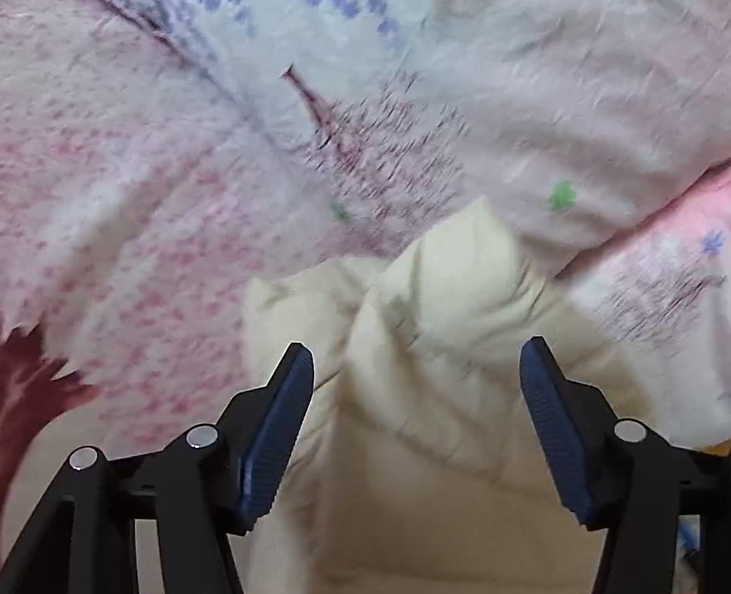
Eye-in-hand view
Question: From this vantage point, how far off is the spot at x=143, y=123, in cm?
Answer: 17.8 centimeters.

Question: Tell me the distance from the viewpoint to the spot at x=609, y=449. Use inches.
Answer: 2.8 inches.

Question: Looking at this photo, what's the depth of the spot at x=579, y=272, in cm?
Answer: 35.9 centimeters.

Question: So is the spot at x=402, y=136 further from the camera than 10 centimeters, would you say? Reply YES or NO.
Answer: YES.

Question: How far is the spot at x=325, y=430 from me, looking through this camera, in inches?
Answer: 5.7 inches.

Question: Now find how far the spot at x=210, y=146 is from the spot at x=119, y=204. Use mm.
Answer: 66 millimeters.

